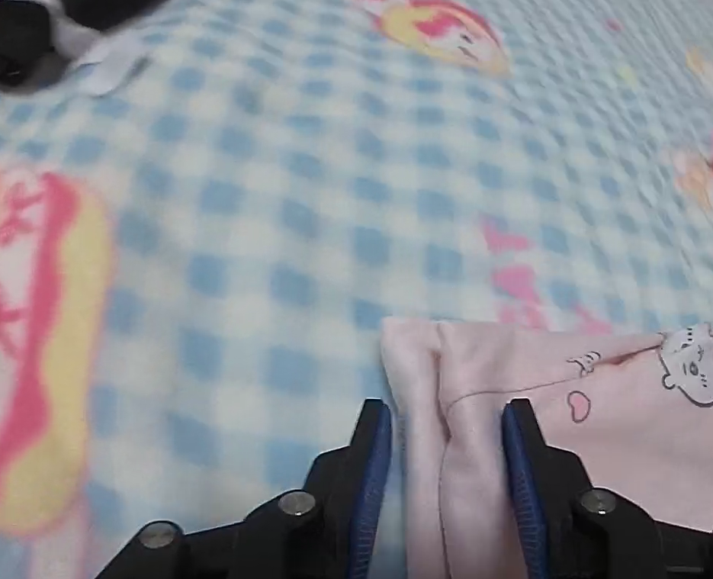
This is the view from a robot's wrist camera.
Which one is closer up, the spot at pixel (653, 11) or the spot at pixel (277, 228)?
=> It looks like the spot at pixel (277, 228) is nearer.
Which one is closer up, the blue-checked blanket near (302, 153) or the spot at pixel (242, 356)?
=> It looks like the spot at pixel (242, 356) is nearer.
Which one is closer up, the spot at pixel (699, 481) or the spot at pixel (493, 168)?
=> It looks like the spot at pixel (699, 481) is nearer.
Between the spot at pixel (646, 419) and the blue-checked blanket near (302, 153), what's the distance?
=> Around 6.4in, point to point.
How far is the spot at pixel (646, 419) from where the picture was taken?
=> Close to 4.8in.
I want to know how far the spot at pixel (250, 413) is from the camera.
=> It's 5.1in away.
How far does the spot at pixel (250, 413) sit from the spot at pixel (242, 356)?
=> Straight line: 0.7in.
